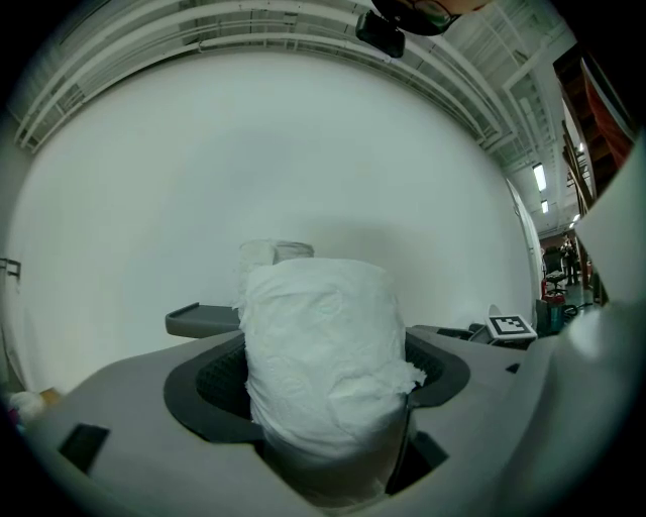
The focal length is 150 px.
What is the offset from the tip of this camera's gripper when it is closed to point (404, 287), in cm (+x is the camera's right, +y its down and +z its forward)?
(18.5, 1.7, 22.8)

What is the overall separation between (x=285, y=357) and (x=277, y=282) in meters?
0.04

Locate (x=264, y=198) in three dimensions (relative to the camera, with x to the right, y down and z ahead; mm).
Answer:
(-122, -124, 296)

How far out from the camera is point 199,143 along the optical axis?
0.28m

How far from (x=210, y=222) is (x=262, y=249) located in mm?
204

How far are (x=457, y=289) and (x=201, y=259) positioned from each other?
67.5 cm

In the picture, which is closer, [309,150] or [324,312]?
[324,312]

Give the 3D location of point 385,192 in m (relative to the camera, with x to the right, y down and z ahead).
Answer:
(0.161, -0.172, 0.367)

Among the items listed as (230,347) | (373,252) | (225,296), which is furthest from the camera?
(373,252)

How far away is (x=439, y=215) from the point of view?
1.310 ft

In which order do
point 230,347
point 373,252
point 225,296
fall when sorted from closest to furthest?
point 230,347 < point 225,296 < point 373,252

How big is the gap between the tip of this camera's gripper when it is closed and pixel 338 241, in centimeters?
22.5

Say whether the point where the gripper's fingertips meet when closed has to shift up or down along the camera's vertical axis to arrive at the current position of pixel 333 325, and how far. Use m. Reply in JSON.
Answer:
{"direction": "up", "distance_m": 0.023}

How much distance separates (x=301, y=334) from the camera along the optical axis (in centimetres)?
6.4

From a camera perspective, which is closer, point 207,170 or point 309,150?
point 207,170

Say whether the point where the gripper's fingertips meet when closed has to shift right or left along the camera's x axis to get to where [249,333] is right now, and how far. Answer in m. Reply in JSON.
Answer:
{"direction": "left", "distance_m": 0.047}

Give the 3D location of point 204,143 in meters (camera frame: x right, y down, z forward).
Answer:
(-0.317, -0.303, 0.288)

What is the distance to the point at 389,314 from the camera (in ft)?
0.24

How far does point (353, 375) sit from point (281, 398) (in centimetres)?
3.6

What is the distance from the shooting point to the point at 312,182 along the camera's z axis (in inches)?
12.89

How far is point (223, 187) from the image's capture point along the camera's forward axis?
0.28m

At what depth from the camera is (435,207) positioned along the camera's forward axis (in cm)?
39.9

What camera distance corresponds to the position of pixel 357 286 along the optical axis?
0.240ft

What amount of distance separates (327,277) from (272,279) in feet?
0.09

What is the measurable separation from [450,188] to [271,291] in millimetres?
655

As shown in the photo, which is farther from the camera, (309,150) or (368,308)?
(309,150)

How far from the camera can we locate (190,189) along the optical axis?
0.26m
